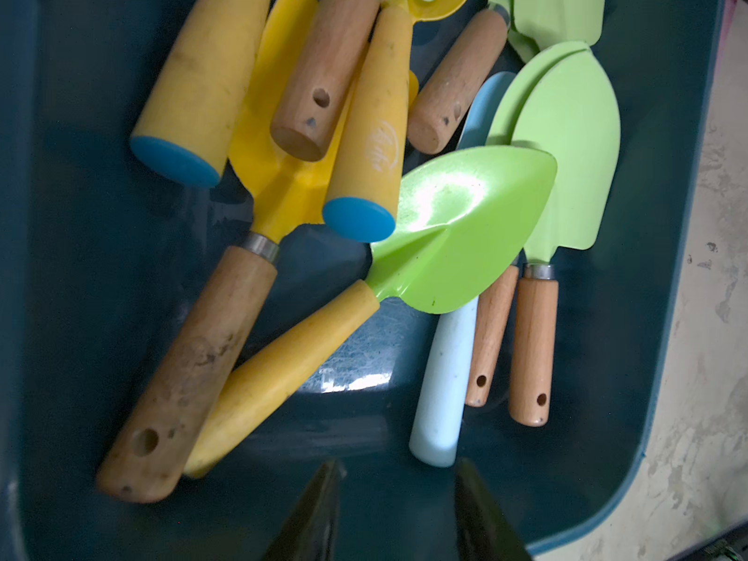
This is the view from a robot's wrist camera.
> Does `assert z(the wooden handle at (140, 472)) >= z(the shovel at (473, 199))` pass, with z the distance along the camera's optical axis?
no
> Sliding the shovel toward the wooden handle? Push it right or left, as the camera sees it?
left
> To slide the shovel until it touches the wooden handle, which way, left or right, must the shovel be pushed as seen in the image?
left
